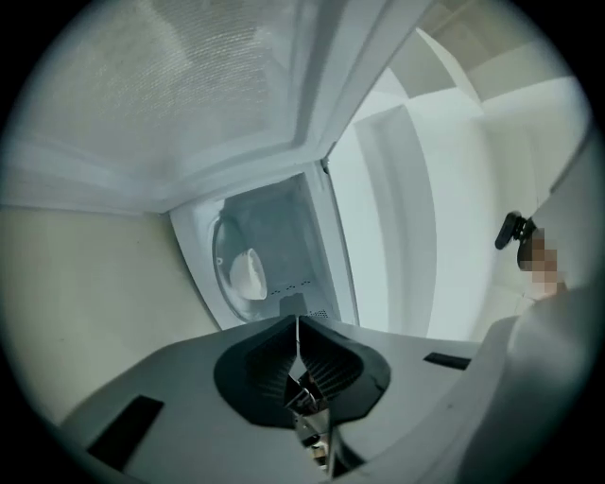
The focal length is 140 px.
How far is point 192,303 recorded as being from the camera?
0.180 m

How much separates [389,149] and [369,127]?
0.421ft

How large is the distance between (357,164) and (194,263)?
57.2cm

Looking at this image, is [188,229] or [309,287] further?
[309,287]

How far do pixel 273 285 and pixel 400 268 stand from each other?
22.97 inches

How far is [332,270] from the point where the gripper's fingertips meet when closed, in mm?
108

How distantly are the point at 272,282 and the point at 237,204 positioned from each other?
260 millimetres

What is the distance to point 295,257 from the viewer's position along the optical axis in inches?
17.89

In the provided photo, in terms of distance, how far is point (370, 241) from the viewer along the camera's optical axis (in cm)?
53.9

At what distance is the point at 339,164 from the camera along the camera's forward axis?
464mm

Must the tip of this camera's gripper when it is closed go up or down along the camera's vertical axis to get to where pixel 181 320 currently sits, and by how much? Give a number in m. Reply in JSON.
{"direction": "down", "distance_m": 0.054}

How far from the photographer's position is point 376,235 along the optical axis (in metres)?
0.541

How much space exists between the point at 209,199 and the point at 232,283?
143 millimetres

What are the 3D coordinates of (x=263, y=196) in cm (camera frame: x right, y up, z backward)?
(-10.3, 12.3, -36.6)

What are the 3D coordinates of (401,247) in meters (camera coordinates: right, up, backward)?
(0.456, -0.024, -0.577)

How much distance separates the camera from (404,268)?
0.604 m

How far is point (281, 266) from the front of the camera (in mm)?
449

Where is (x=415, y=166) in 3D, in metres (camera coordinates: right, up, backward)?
(0.419, 0.277, -0.407)

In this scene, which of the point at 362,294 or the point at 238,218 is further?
the point at 362,294

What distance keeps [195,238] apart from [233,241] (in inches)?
5.06

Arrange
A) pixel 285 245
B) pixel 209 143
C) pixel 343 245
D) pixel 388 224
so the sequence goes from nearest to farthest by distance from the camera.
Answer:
pixel 209 143 < pixel 343 245 < pixel 285 245 < pixel 388 224

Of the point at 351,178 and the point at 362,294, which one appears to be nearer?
the point at 351,178

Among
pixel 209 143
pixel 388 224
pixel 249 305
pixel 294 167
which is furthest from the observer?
pixel 388 224

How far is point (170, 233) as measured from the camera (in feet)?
0.576

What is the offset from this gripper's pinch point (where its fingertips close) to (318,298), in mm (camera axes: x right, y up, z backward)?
(34, -93, -244)

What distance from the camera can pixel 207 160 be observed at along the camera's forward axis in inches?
4.04

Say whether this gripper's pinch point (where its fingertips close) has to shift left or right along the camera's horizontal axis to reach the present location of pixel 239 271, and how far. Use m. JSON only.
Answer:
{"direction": "left", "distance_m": 0.112}
